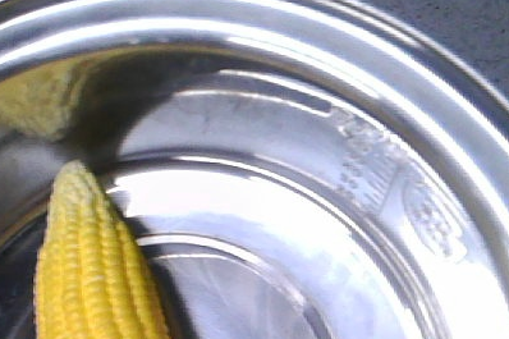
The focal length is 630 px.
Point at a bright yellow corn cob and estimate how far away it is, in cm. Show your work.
Location: (99, 315)
Opposite edges: (38, 333), (164, 323)
Size in pixels = sqrt((164 - 38)^2 + (333 - 323)^2) = 126 px
Real size ≈ 3.8 cm
Distance from the camera = focal length * real size / size in pixels = 630 * 3.8 / 126 = 19.0 cm
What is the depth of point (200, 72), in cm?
18.8
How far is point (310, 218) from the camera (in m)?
0.205
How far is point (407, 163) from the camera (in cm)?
16.4
